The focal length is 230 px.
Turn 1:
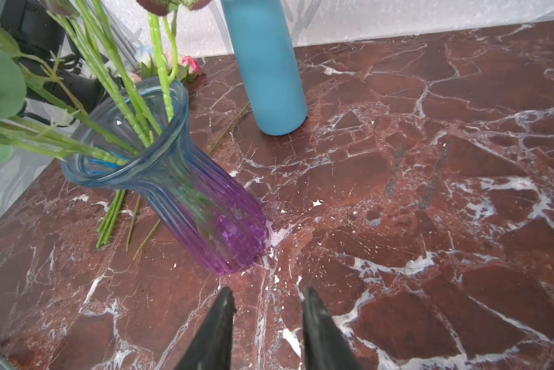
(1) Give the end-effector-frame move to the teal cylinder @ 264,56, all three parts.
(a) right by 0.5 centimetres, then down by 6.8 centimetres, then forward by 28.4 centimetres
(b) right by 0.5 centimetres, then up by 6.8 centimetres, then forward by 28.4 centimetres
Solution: b
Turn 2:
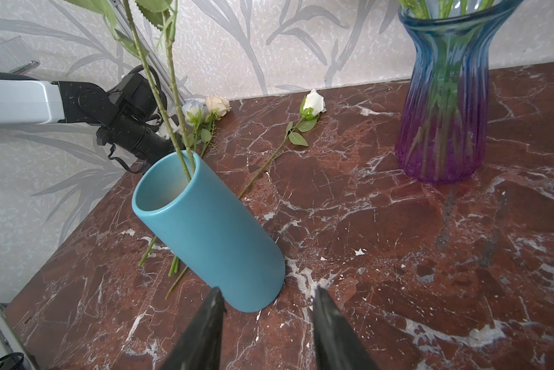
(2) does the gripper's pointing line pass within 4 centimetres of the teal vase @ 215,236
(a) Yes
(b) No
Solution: b
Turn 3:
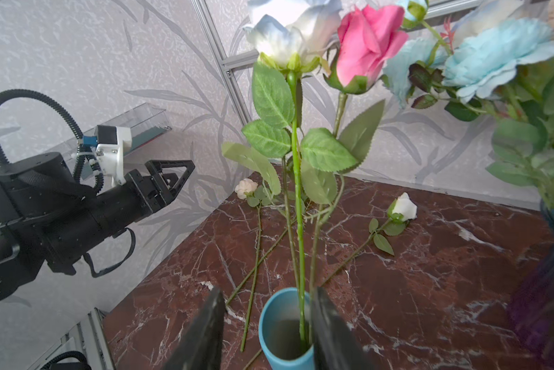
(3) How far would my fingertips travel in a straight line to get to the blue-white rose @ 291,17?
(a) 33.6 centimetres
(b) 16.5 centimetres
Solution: b
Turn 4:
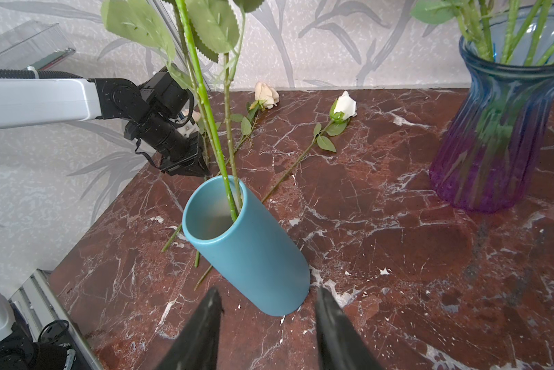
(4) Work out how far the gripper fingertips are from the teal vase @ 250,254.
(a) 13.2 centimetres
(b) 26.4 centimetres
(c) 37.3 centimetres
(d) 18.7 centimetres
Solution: a
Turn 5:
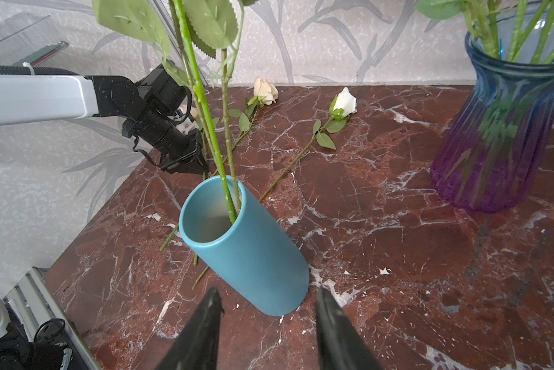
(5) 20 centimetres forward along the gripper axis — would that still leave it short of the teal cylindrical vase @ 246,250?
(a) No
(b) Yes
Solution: a
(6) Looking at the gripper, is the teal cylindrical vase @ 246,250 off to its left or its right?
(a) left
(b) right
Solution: a
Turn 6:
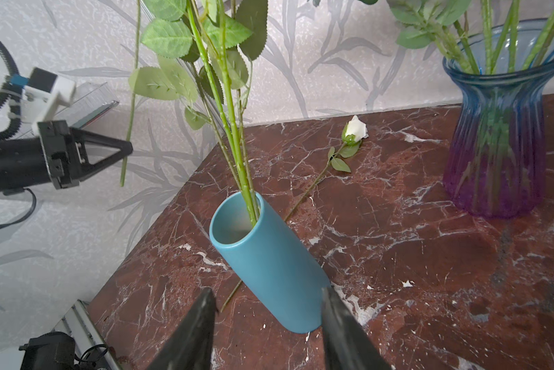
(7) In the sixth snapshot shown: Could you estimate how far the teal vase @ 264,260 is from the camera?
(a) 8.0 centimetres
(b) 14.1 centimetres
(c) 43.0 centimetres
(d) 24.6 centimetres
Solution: d
